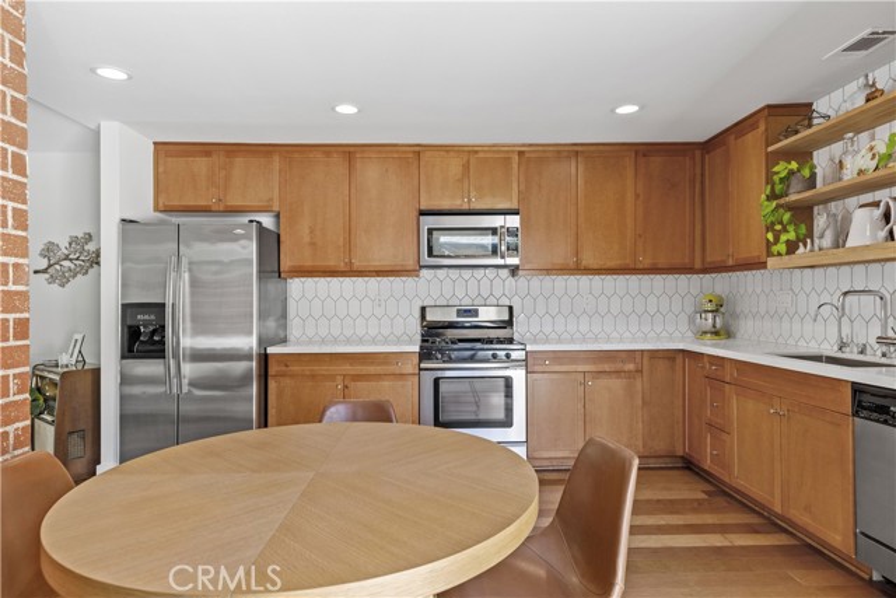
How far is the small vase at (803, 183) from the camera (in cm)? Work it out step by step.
Edges: (788, 185), (816, 179)
Actual size ≈ 16.9 cm
Size in pixels = √((816 − 788)² + (185 − 179)²) = 29 px
Focal length ≈ 490 px
Depth = focal length × actual size / size in pixels = 490 × 16.9 / 29 = 285.6 cm
